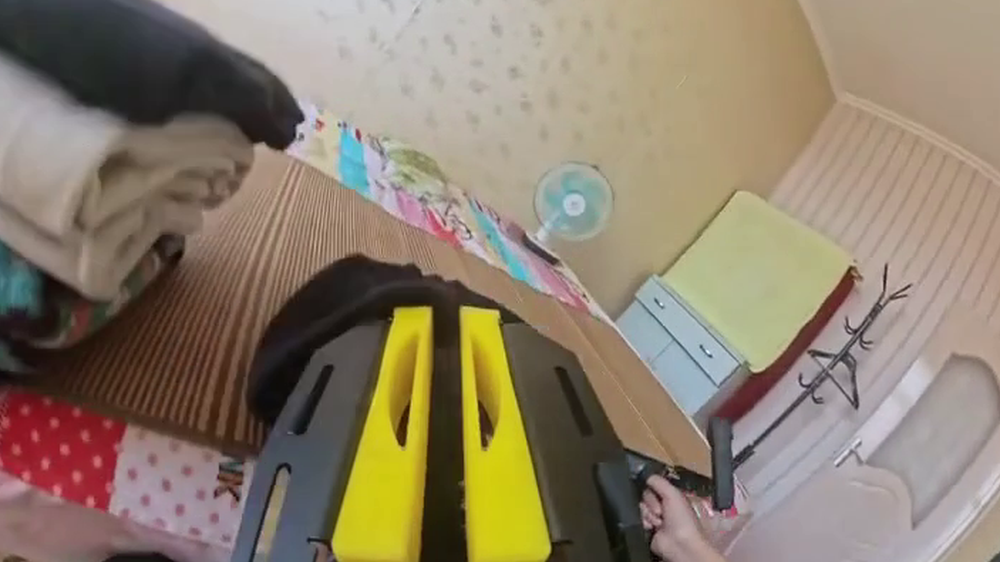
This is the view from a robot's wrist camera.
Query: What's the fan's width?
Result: The span of the fan from edge to edge is 0.4 metres.
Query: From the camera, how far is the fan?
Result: Measured from the camera, the fan is 1.8 metres away.
